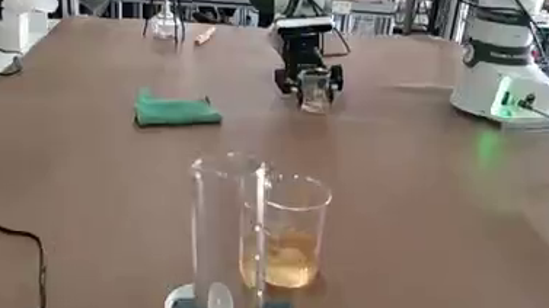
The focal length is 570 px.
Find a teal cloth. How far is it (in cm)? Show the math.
Position in the image: (153, 109)
Edges: (136, 107), (211, 107)
Apparent size = 211 - 136 = 75 px
Actual size ≈ 13.4 cm
Distance = focal length × actual size / apparent size = 570 × 13.4 / 75 = 101.8 cm
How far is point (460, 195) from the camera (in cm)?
80.9
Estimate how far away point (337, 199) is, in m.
0.773
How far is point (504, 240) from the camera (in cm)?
70.6
